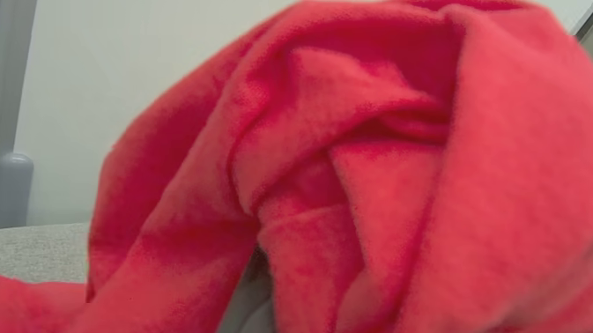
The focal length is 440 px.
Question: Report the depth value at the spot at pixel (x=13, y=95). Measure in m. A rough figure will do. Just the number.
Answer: 0.52

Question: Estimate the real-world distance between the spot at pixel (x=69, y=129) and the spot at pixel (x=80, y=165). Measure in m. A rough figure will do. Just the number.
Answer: 0.06

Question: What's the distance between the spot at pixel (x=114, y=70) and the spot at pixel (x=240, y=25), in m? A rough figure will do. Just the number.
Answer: 0.17

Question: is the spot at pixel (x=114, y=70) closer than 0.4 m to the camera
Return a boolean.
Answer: false

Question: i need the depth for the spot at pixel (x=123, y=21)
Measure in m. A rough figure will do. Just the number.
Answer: 0.52

